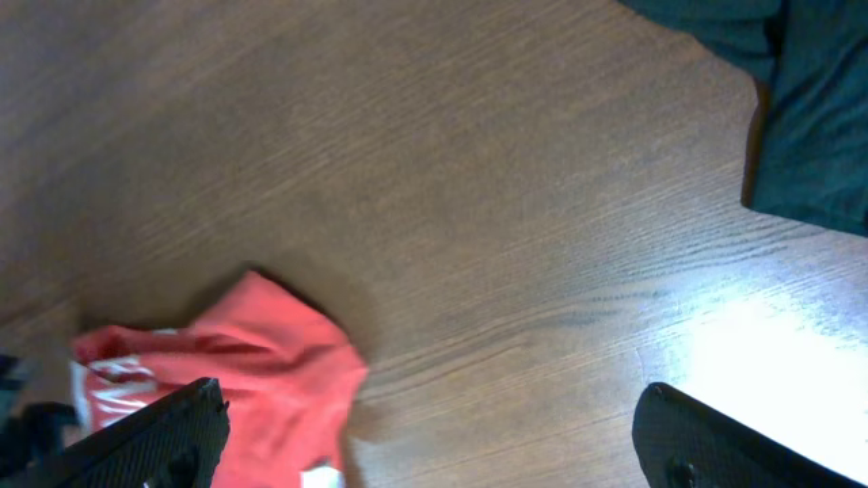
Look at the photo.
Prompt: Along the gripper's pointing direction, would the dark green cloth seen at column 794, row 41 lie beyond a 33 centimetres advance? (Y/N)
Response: N

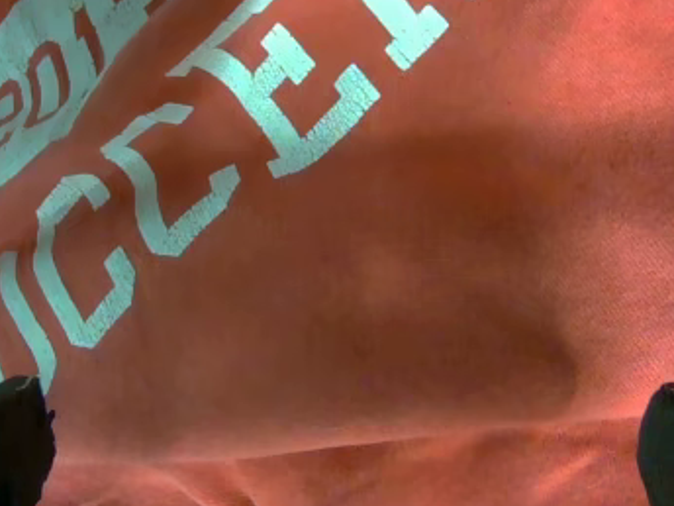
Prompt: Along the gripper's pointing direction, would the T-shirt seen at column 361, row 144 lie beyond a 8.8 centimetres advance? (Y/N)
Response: N

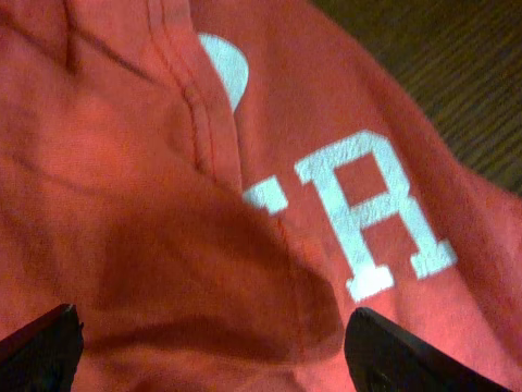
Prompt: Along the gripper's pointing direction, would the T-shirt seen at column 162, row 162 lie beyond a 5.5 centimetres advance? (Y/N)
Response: N

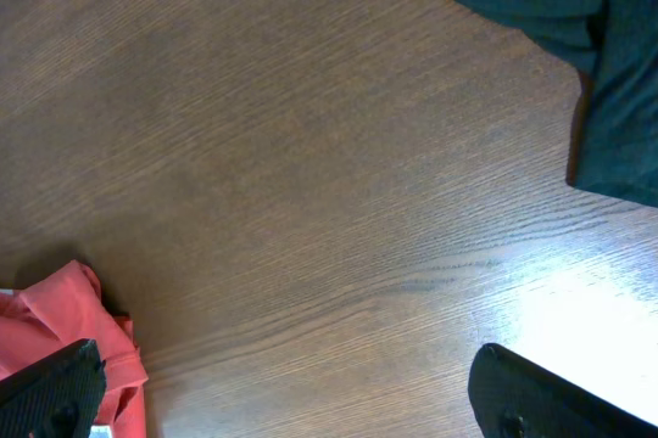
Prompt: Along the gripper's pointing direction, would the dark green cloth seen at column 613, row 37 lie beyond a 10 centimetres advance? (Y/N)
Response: Y

